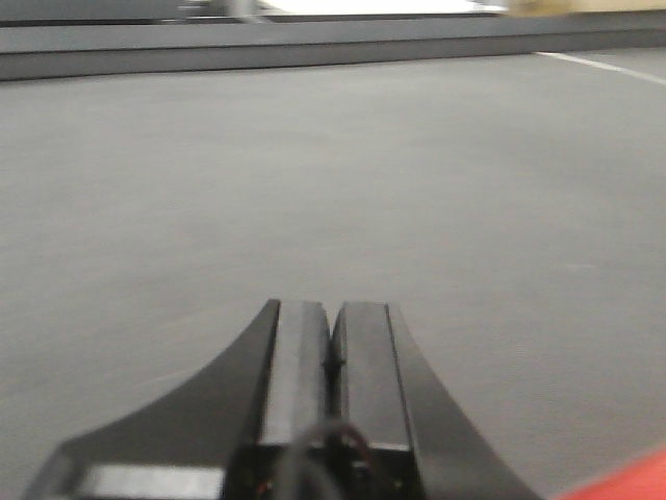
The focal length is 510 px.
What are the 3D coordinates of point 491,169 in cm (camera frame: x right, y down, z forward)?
(19.0, -6.4, 57.4)

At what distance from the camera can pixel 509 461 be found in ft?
0.798

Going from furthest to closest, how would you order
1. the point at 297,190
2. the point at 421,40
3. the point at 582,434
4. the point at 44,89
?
1. the point at 421,40
2. the point at 44,89
3. the point at 297,190
4. the point at 582,434

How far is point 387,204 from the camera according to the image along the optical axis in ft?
1.610

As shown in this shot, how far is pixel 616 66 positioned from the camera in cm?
107.7

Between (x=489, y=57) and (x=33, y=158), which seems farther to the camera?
(x=489, y=57)

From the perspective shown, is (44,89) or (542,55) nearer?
(44,89)

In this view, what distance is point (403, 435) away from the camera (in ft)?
0.255

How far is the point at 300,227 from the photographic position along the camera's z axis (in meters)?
0.449

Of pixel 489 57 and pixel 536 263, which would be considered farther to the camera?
pixel 489 57

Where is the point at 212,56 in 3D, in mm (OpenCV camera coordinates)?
(-193, -304, 922)

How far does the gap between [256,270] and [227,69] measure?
0.658m

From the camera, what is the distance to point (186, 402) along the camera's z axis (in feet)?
0.260

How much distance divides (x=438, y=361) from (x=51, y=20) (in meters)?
0.881

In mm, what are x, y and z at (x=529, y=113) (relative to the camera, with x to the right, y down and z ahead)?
(310, -169, 768)

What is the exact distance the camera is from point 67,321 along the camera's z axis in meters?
0.328

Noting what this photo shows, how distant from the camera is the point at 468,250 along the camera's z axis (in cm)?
42.1

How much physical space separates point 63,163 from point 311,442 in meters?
0.559

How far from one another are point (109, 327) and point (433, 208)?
0.986 ft

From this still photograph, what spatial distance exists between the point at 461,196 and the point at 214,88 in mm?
499

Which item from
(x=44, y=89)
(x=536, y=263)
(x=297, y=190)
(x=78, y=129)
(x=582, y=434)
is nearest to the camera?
(x=582, y=434)

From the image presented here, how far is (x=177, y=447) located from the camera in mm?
66

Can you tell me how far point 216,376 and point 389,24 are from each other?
105.5 centimetres
